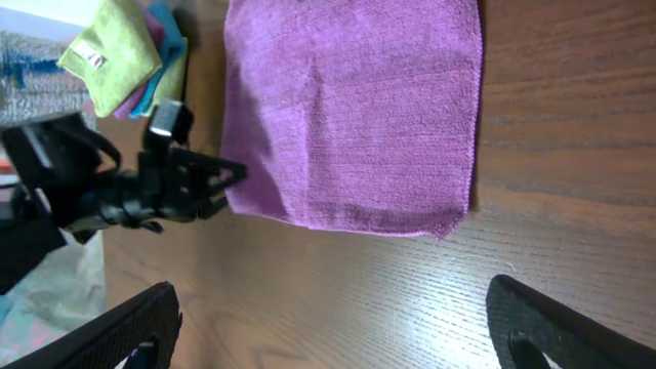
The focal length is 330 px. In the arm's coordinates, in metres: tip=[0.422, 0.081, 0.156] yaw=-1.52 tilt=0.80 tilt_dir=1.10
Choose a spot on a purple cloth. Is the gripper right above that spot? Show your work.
Purple cloth: pixel (354, 76)
Spot straight below the gripper: (495, 225)
Offset right in the image ≈ -0.116 m
Offset up in the image ≈ 0.115 m
Image right, in the arm's axes = (cos(yaw), sin(yaw)) = (cos(-1.52), sin(-1.52)) = (0.051, -0.999)
Image up, in the arm's axes = (-sin(yaw), cos(yaw)) = (0.999, 0.051)
Move = offset right * image right + offset up * image up = -0.116 * (0.051, -0.999) + 0.115 * (0.999, 0.051) = (0.109, 0.122) m
Target = tip + move = (0.422, 0.081) + (0.109, 0.122) = (0.531, 0.203) m
Distance to move = sqrt(0.109^2 + 0.122^2) = 0.164 m
Lined up (within 0.02 m)? 0.164 >= 0.02, so no
